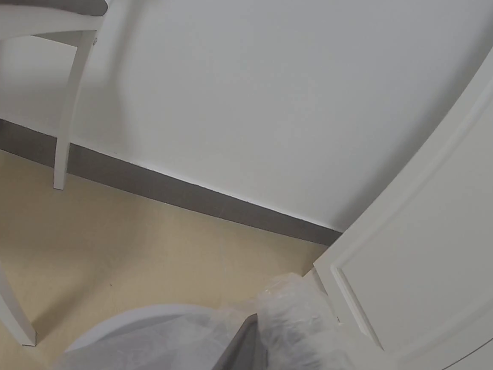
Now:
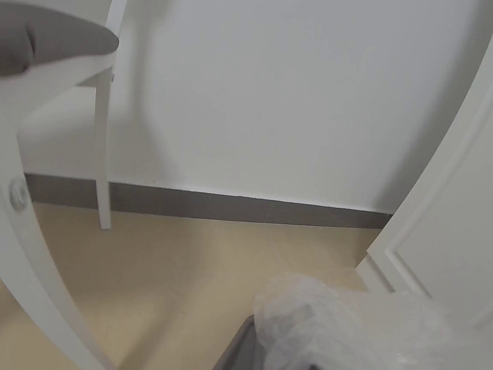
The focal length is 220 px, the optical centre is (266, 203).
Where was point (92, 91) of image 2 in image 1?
[73, 50]
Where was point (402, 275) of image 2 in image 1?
[342, 293]
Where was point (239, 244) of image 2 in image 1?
[185, 232]
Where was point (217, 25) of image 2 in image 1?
[205, 14]
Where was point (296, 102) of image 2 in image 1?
[267, 103]
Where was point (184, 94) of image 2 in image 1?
[160, 72]
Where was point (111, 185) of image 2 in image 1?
[72, 147]
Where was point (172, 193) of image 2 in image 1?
[130, 168]
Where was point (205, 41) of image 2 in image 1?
[190, 27]
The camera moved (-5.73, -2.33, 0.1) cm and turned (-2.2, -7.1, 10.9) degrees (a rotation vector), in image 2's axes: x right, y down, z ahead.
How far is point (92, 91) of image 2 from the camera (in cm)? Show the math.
In image 1: (73, 50)
Lens distortion: too large to triangulate
Depth by eye ≈ 34.1 cm
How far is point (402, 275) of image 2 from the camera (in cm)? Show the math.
In image 1: (342, 293)
Lens distortion: too large to triangulate
Depth by eye ≈ 50.7 cm
